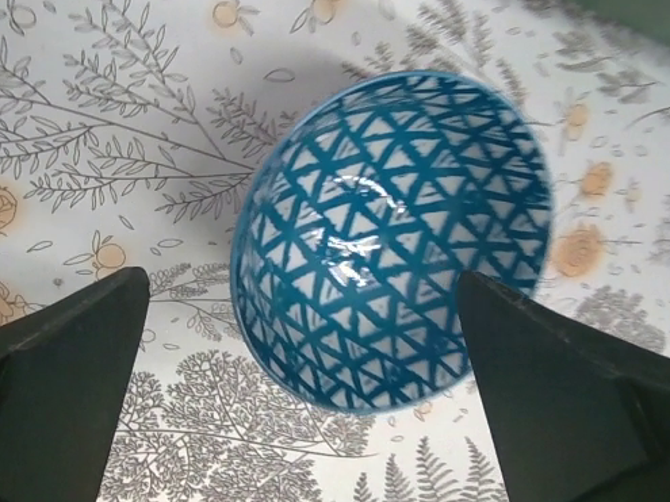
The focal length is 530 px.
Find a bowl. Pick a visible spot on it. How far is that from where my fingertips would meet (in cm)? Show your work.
Where the fingertips would meet: pixel (301, 281), depth ≈ 14.9 cm
Bowl: pixel (394, 244), depth ≈ 22.3 cm
Ahead = object depth - fingertip depth = 22.3 - 14.9 = 7.4 cm
Right of the fingertips ≈ 3.8 cm
Down from the fingertips ≈ -0.7 cm
Straight-line distance = sqrt(ahead^2 + right^2 + down^2) = sqrt(7.4^2 + 3.8^2 + (-0.7)^2) = 8.3 cm
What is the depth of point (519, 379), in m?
0.108
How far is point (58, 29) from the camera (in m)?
0.172
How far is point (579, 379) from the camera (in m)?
0.084
